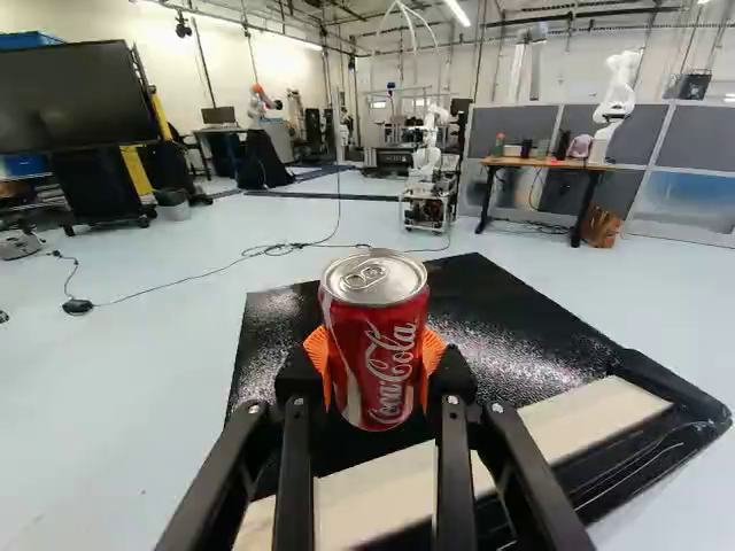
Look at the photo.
1. which one is more distant the spot at <356, 525> or the spot at <448, 358>
Tell me briefly.
It would be the spot at <356, 525>.
2. which one is more distant the spot at <165, 269> or the spot at <566, 25>
Tell me briefly.
It would be the spot at <566, 25>.
3. which one is more distant the spot at <671, 304> or the spot at <207, 448>
Tell me briefly.
It would be the spot at <671, 304>.
4. Please tell me the depth of the spot at <296, 156> as seen from the camera. A rough figure will do. Tell me briefly.
Depth: 7.5 m.
